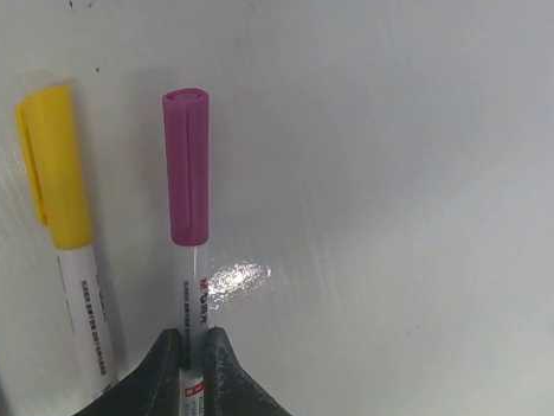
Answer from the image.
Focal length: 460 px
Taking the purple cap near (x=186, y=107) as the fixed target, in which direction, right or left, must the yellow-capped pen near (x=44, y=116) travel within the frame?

Right

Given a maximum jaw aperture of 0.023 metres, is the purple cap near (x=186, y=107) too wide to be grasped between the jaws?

No

